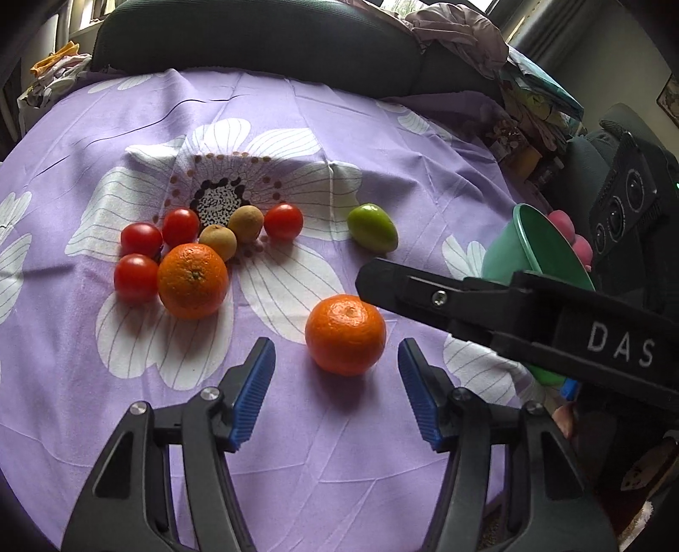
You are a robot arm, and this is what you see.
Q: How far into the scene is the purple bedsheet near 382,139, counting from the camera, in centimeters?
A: It's roughly 32.7 cm from the lens.
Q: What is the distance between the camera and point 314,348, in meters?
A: Looks like 0.130 m.
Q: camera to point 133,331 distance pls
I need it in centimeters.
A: That's 11.3 cm.
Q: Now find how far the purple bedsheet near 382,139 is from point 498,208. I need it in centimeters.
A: Around 21.2 cm.
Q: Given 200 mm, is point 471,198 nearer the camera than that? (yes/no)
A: No.
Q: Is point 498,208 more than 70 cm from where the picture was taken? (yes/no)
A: No.
